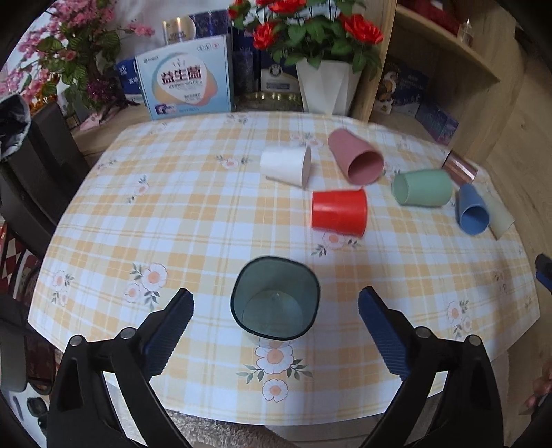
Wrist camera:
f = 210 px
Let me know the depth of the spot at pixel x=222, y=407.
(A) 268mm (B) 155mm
(B) 155mm
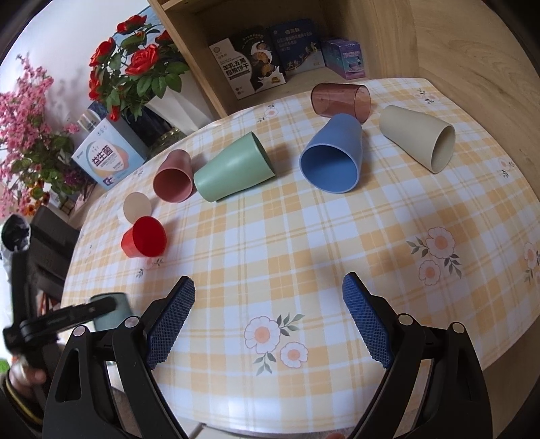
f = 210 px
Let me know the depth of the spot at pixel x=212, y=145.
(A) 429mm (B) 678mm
(A) 429mm
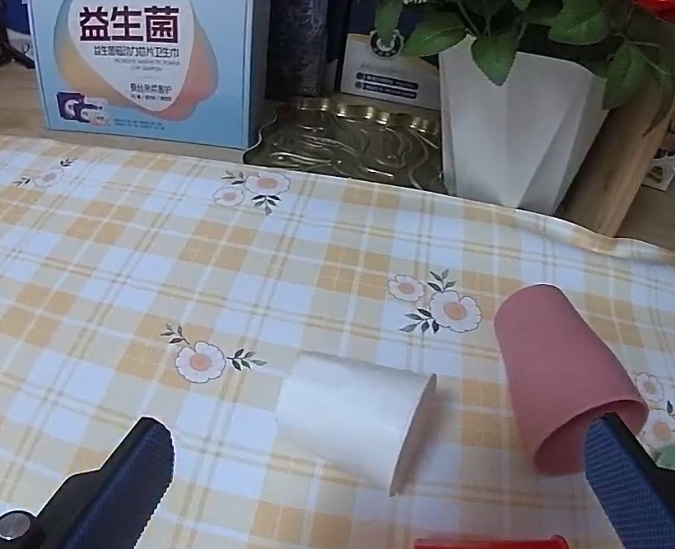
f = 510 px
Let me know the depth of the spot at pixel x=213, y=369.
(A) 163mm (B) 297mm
(B) 297mm
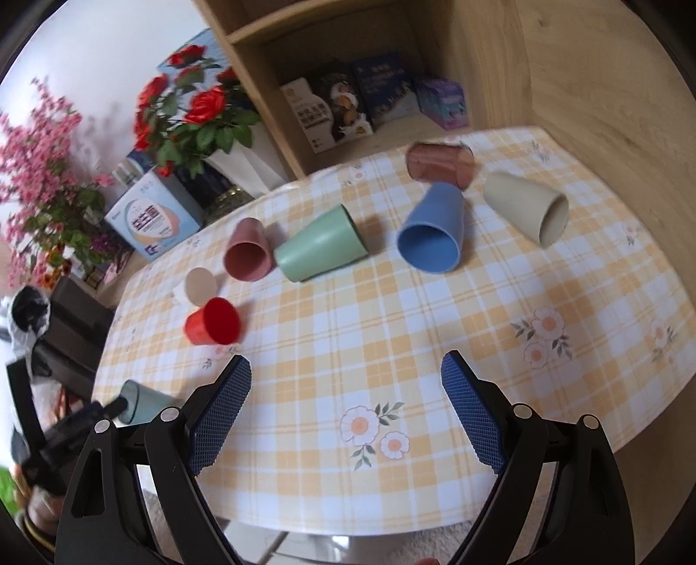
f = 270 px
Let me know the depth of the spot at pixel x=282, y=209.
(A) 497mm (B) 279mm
(A) 497mm
